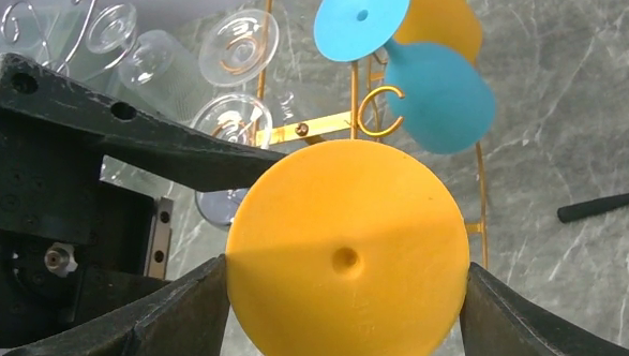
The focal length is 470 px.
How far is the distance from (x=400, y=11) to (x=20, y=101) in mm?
214

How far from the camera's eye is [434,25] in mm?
403

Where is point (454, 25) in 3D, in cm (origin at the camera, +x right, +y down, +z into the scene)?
(12.6, -13.6, 41.2)

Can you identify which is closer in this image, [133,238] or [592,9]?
[133,238]

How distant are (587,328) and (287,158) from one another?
480 millimetres

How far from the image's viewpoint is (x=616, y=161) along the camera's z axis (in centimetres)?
51.9

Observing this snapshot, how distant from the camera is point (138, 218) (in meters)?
0.234

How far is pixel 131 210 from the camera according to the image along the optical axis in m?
0.231

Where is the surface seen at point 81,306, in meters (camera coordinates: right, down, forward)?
(-0.092, 0.052, 0.192)

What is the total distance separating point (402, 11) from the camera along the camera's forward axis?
0.969 feet

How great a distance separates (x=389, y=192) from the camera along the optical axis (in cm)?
14.1

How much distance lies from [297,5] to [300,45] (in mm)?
300

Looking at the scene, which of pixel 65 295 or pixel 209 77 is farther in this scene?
pixel 209 77

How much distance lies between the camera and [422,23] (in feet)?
1.311

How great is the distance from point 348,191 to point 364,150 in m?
0.014

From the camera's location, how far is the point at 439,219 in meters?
0.136

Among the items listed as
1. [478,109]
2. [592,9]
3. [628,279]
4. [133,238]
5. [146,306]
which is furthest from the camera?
[592,9]

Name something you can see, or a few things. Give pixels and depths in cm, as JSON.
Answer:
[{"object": "rack", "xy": [360, 124], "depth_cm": 30.0}]
